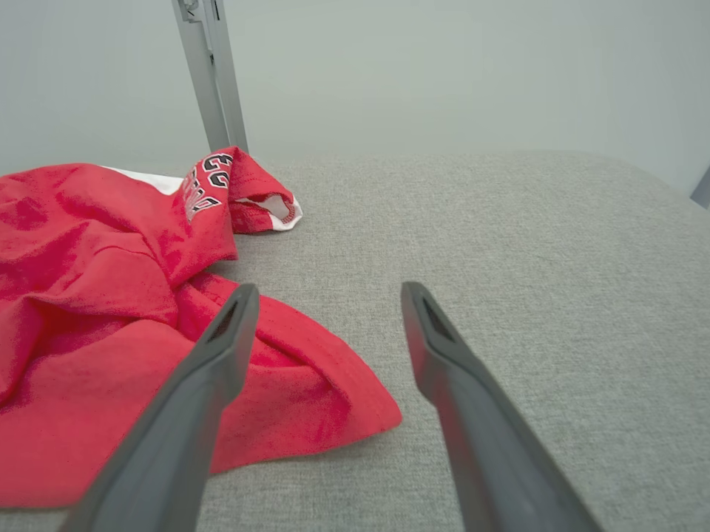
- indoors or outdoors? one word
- indoors
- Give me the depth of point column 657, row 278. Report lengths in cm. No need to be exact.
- About 25 cm.
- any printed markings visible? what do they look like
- white letters with dark outlines
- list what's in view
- red garment, grey surface, metal post, gripper fingers
